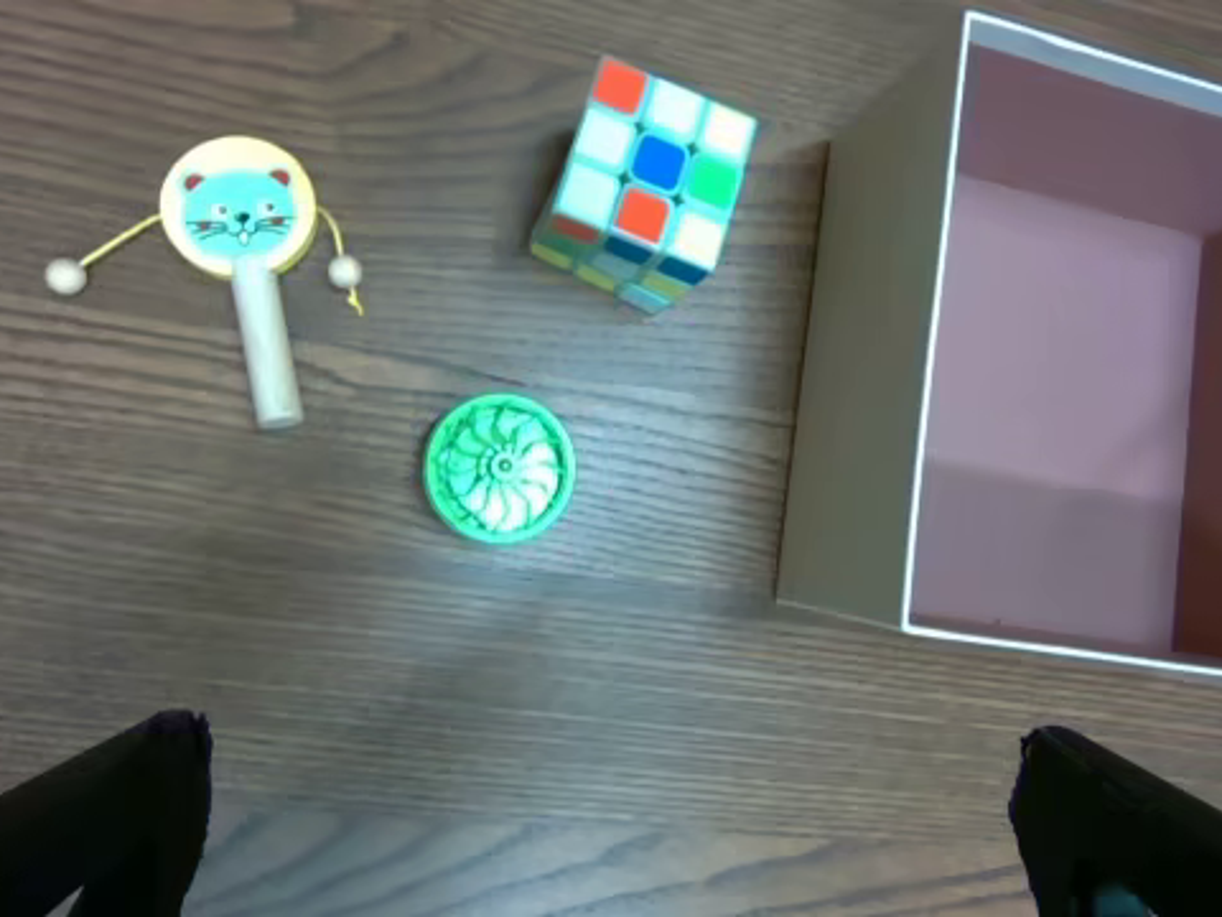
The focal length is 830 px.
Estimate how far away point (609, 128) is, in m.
0.263
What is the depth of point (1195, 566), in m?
0.354
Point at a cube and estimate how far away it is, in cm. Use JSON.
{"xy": [632, 225], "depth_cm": 26.3}
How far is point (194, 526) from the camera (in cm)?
28.0
